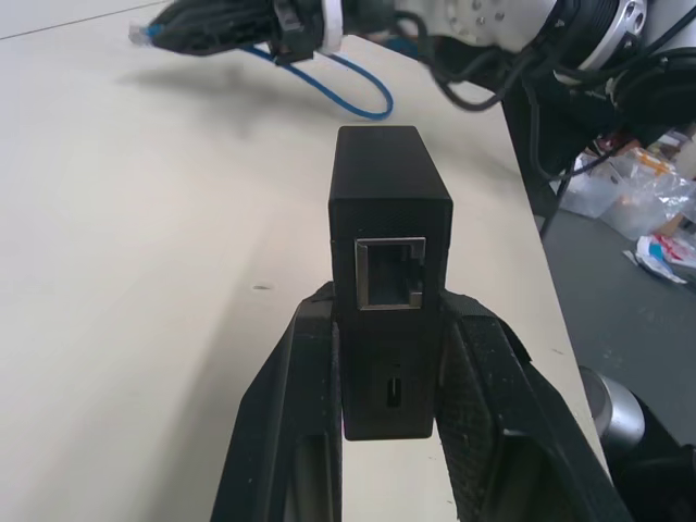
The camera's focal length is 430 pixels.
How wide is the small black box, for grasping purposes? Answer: 0.020 m, roughly.
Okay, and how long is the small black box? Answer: I'd guess 0.076 m.
